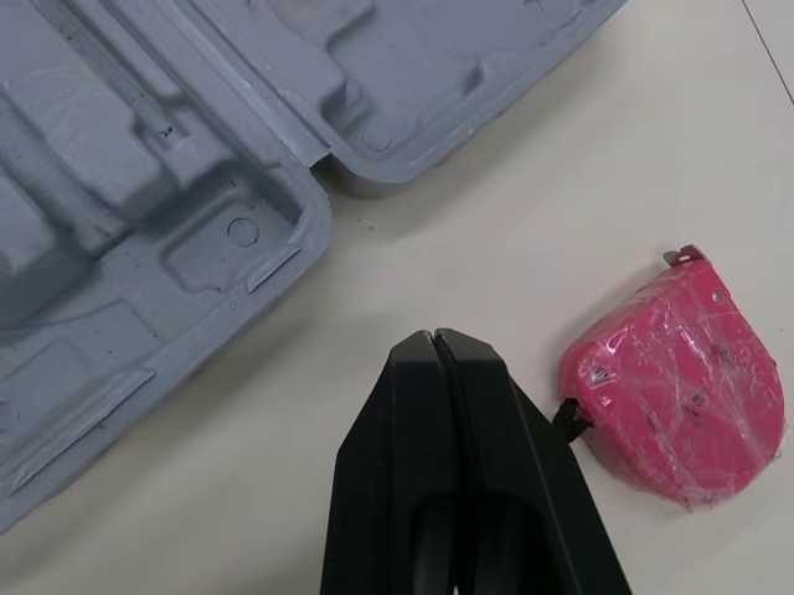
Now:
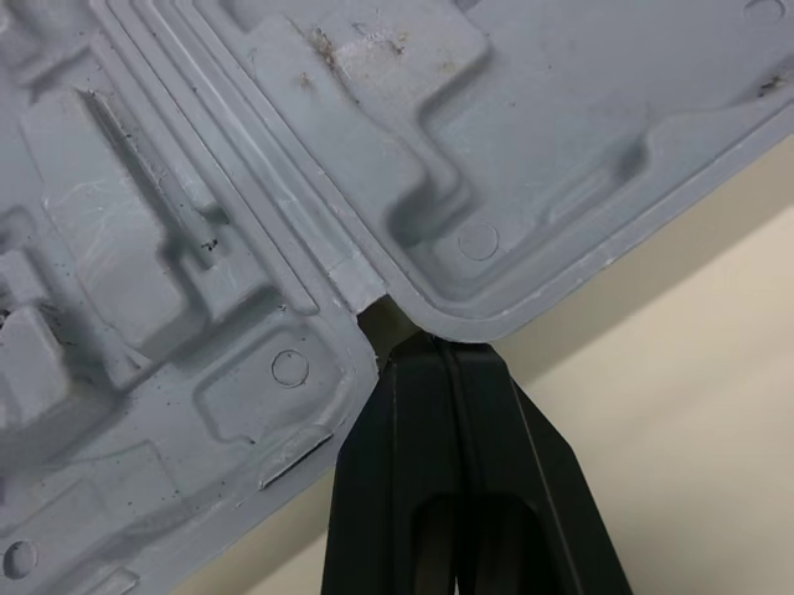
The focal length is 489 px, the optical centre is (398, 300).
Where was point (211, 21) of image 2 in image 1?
out of view
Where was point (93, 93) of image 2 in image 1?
out of view
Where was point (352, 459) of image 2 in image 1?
on the gripper
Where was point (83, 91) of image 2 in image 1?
out of view
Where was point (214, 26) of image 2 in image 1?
out of view
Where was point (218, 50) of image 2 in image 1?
out of view
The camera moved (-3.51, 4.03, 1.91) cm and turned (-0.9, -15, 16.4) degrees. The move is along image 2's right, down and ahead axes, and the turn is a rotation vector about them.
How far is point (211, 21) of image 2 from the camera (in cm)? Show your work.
In image 1: out of view, so can't triangulate
Estimated depth ~ 10.8 cm
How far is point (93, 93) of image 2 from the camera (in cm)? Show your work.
In image 1: out of view, so can't triangulate
Estimated depth ~ 12.0 cm
